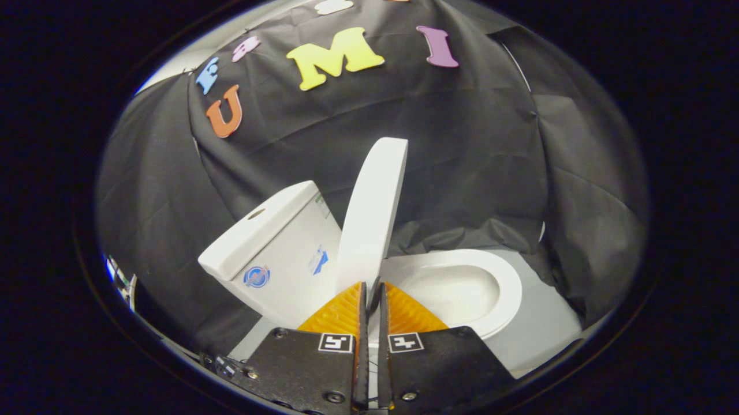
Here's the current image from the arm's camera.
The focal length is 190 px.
Question: what is distance of the tank @ (271, 242) to the camera
In millimetres, please.
Answer: 306 mm or so.

Question: Is it the case that the spot at (321, 251) lies farther from the camera than the spot at (242, 163)? Answer yes or no.
Answer: no

Question: Give me the direct distance from the tank @ (271, 242) to the spot at (242, 163). In millimetres, please.
Answer: I get 935 mm.

Question: I'm wondering how far the spot at (344, 111) is from the spot at (320, 123). In millimetres, please.
Answer: It's about 133 mm.

Question: Please give distance of the spot at (321, 251) from the spot at (517, 276). In millimetres, please.
Answer: I'd say 529 mm.

